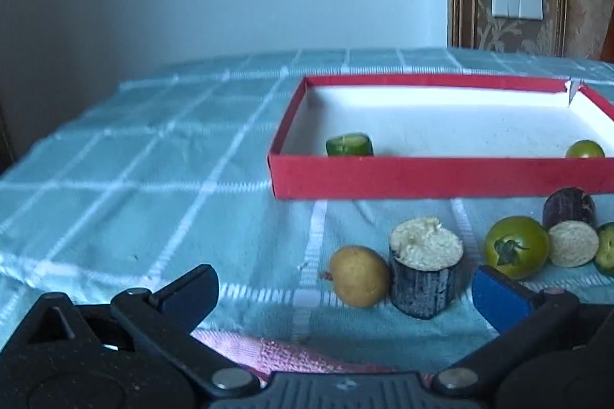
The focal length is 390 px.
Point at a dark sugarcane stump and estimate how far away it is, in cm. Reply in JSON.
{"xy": [425, 266], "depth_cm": 16.1}
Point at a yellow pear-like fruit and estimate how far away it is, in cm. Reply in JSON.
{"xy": [360, 275], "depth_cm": 16.4}
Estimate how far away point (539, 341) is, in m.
0.071
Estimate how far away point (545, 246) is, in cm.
17.1
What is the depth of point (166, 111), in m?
0.427
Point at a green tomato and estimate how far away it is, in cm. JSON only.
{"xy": [517, 245], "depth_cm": 17.0}
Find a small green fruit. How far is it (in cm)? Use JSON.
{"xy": [584, 150], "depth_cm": 24.4}
